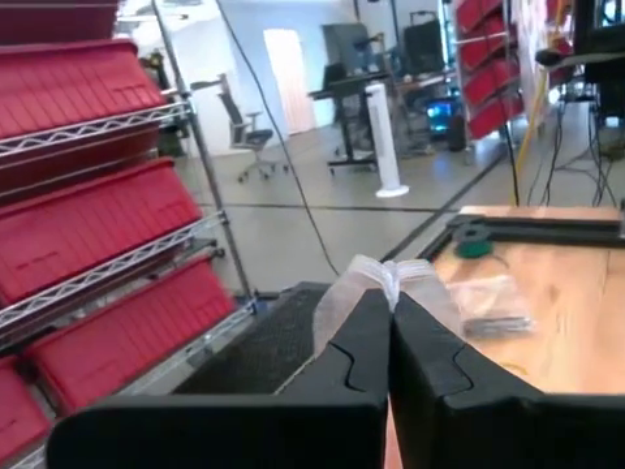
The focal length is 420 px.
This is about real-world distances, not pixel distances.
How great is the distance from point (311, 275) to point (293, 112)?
3426mm

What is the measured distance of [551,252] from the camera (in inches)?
26.24

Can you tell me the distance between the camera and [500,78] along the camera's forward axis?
131.42 inches

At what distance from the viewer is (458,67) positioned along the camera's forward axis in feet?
11.521

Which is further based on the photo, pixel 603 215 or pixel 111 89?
pixel 111 89

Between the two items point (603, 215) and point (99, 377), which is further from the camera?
point (99, 377)

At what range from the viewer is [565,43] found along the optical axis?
0.945 m

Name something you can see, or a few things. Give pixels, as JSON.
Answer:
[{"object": "crumpled clear plastic bag", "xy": [378, 282]}]

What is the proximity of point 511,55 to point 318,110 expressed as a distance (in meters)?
2.629

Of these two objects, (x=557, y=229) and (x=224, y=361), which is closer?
(x=557, y=229)

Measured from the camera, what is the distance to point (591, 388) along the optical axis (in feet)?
1.306

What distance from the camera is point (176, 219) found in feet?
4.108

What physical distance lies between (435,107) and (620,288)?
4273 mm

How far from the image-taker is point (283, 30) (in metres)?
5.255

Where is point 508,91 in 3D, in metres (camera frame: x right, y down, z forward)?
(1.604, -1.169, 3.317)

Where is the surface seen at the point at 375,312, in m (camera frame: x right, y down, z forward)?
(0.014, 0.016, 0.089)

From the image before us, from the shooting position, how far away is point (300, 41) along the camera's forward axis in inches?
207.08

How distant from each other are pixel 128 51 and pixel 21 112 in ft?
1.120
